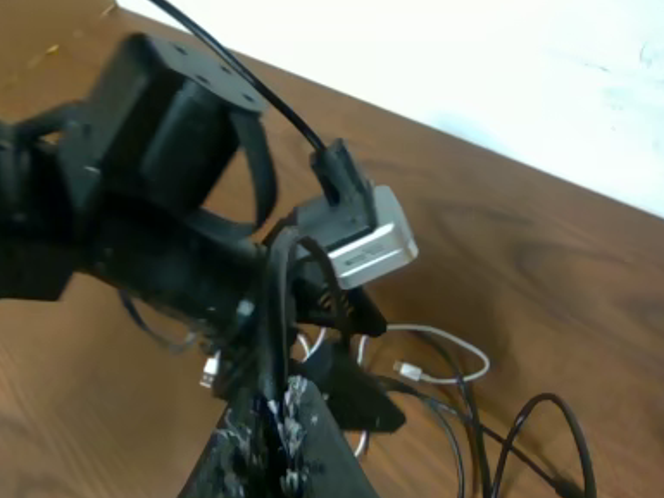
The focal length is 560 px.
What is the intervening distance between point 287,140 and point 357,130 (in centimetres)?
8.8

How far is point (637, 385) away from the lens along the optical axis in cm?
48.4

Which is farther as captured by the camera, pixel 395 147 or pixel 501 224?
pixel 395 147

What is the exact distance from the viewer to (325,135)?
0.696 m

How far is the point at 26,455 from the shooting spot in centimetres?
49.8

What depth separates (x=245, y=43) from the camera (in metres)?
0.795

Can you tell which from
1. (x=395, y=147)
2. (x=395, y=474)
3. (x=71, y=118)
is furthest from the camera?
(x=395, y=147)

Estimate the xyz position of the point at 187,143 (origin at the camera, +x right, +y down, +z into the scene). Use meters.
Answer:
(-0.064, -0.046, 0.239)

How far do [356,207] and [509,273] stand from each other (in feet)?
1.050

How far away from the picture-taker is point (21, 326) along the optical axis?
1.909 ft

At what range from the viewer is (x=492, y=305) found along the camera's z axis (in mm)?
539

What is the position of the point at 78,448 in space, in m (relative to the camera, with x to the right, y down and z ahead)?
(-0.236, 0.187, 0.497)

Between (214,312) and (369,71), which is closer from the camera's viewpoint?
(214,312)

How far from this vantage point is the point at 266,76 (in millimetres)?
777

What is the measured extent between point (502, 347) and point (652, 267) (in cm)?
15.9

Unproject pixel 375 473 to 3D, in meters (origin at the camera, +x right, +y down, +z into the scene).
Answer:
(0.033, 0.181, 0.464)

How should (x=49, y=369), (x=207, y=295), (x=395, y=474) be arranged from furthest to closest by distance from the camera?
(x=49, y=369) → (x=395, y=474) → (x=207, y=295)

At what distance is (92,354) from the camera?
21.80 inches

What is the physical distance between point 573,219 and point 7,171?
0.521 m

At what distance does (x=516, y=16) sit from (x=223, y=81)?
0.362 meters

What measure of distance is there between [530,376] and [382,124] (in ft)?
1.121

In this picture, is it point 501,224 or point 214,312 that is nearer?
point 214,312

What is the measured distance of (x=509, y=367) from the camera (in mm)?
502
